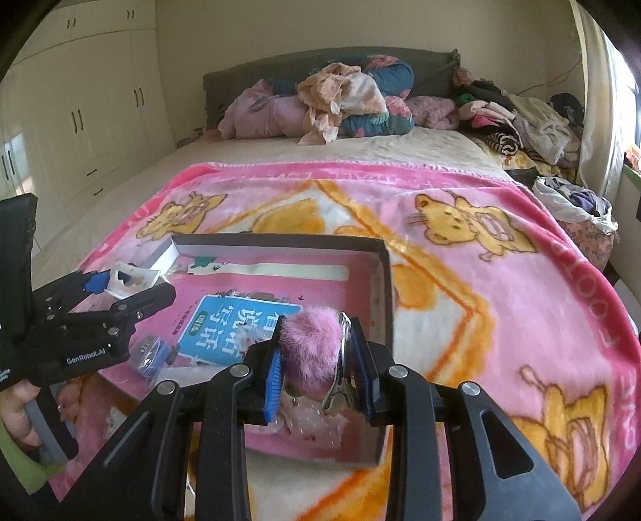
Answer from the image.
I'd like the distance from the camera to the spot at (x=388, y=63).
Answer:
Around 0.902 meters
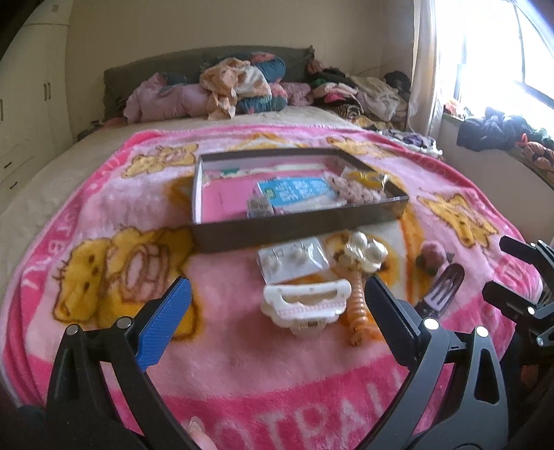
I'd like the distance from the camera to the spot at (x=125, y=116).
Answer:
Around 1.164 meters
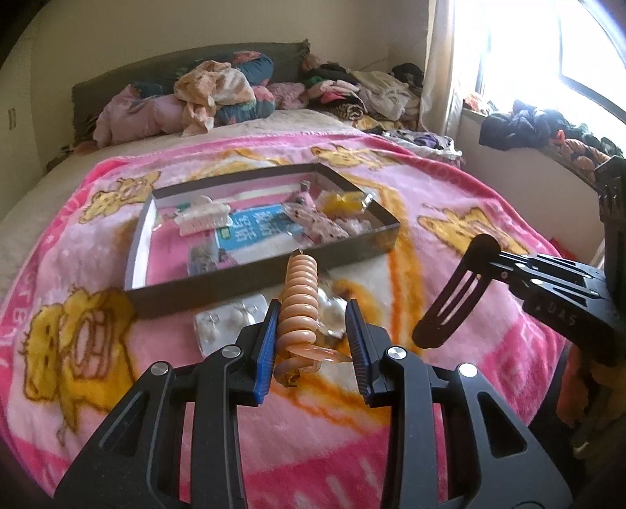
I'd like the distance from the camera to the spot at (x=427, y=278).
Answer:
Around 0.248 meters
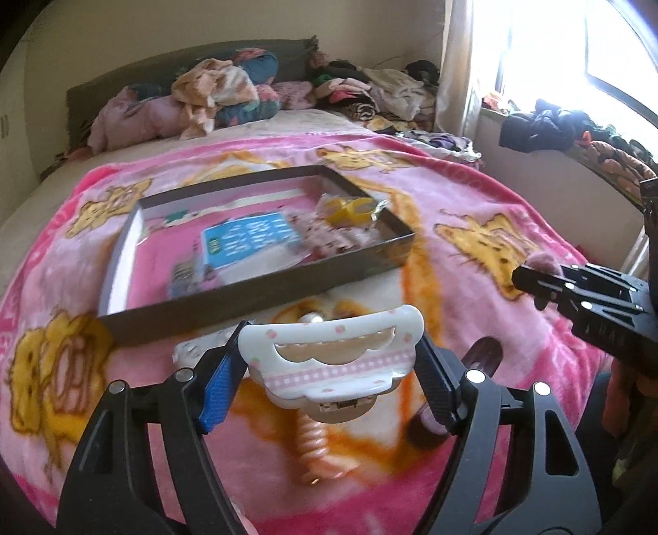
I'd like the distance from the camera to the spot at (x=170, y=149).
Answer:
Around 0.719 meters
